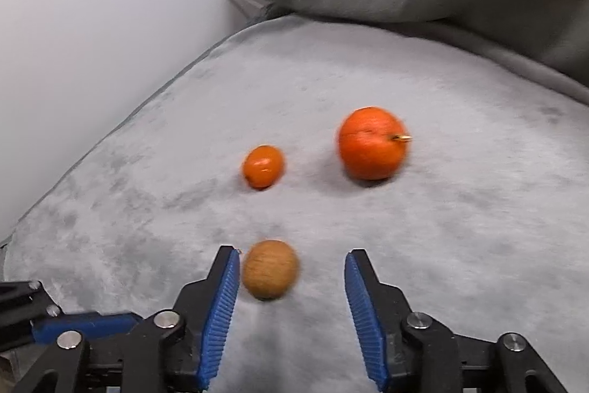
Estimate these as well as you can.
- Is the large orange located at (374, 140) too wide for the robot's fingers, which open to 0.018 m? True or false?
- True
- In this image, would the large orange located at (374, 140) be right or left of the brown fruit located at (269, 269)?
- Right
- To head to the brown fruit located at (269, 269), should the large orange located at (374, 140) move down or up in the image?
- Down
